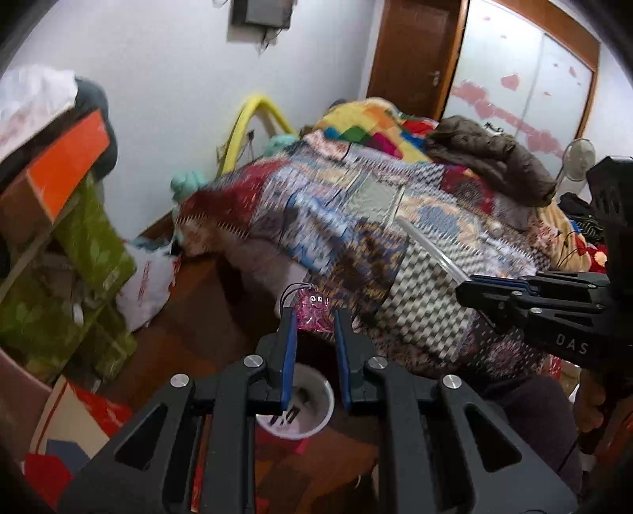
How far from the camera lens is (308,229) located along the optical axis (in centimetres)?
43.3

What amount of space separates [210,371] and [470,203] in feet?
3.303

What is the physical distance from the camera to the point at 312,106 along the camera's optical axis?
70.14 inches

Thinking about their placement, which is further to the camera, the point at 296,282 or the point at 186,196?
the point at 186,196

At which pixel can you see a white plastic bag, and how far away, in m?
(148, 283), 0.689 m

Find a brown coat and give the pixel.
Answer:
(491,157)

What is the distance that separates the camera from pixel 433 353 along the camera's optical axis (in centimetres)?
41.5

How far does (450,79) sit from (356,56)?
1.061 meters

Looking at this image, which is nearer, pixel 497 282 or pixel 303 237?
pixel 497 282

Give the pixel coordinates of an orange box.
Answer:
(67, 166)

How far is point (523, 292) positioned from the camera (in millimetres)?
108

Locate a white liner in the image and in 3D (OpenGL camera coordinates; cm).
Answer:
[294,411], at (-6.3, -44.8, -58.9)

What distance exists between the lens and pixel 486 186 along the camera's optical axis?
65.9cm

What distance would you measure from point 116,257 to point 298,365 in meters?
0.503

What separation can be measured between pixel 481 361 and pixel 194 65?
141.2 centimetres

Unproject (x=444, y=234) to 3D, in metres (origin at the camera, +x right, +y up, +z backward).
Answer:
(0.290, 0.046, -0.499)

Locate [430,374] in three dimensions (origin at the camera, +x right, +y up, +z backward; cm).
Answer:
(23.9, -25.1, -42.7)

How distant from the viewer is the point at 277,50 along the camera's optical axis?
1.085 m

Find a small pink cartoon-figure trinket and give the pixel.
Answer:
(312, 310)

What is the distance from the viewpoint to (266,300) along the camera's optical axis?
86.3cm

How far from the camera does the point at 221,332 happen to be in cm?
75.3

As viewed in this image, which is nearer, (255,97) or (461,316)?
(461,316)

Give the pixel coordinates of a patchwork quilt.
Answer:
(395, 221)
